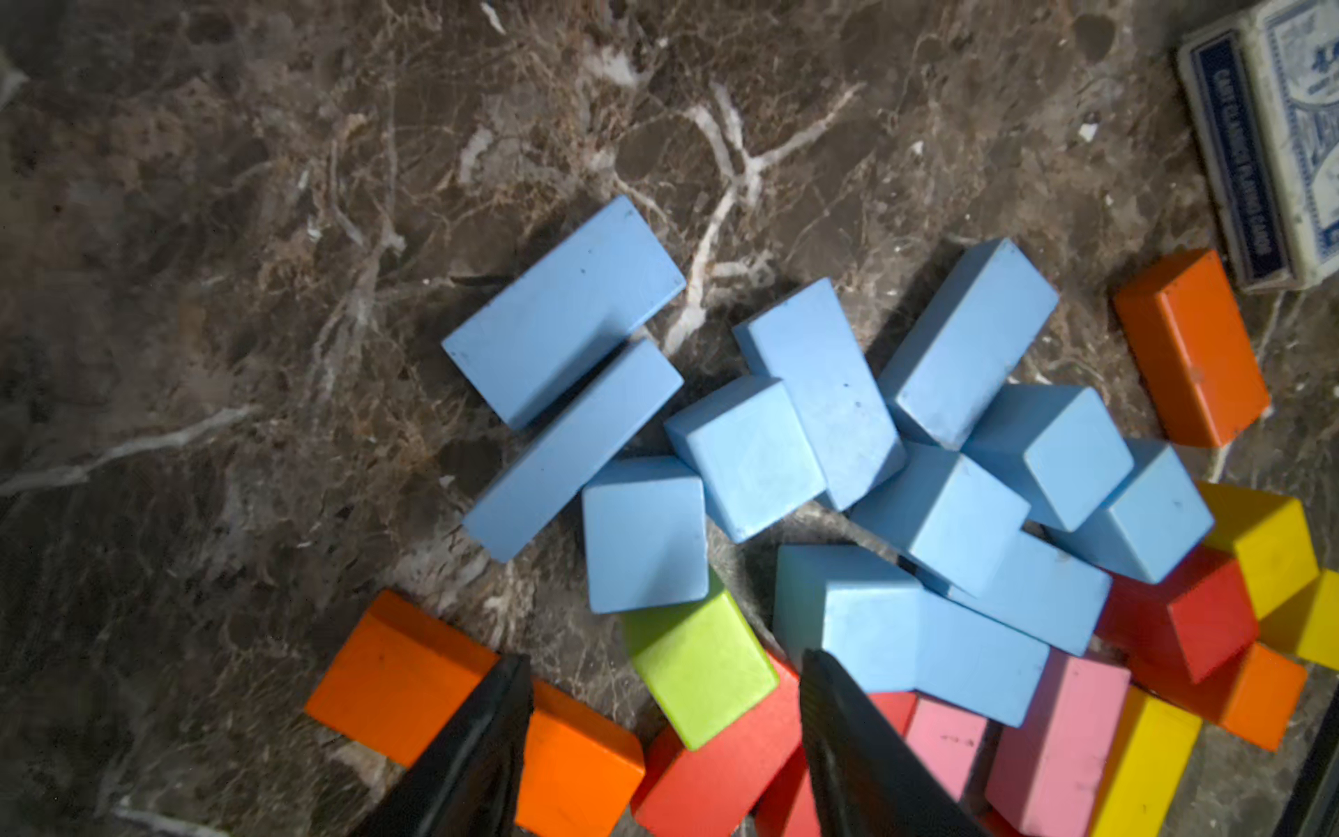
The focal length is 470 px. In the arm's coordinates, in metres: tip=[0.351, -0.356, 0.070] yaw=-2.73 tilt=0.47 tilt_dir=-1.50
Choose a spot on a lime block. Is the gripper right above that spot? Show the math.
Lime block: at (699, 667)
Spot straight below the gripper: (643, 619)
Error right in the image: about 0.015 m
Error up in the image: about -0.013 m
Image right, in the arm's axes = (cos(yaw), sin(yaw)) = (cos(-2.73), sin(-2.73)) = (-0.916, -0.400)
Image up, in the arm's axes = (-sin(yaw), cos(yaw)) = (0.400, -0.916)
Move = error right * image right + error up * image up = 0.015 * (-0.916, -0.400) + (-0.013) * (0.400, -0.916) = (-0.019, 0.006) m
Goal = tip + move = (0.351, -0.356) + (-0.019, 0.006) = (0.332, -0.350) m
Length of the move = sqrt((-0.019)^2 + 0.006^2) = 0.01992 m
Lined up (within 0.02 m)? 0.01992 < 0.02, so yes
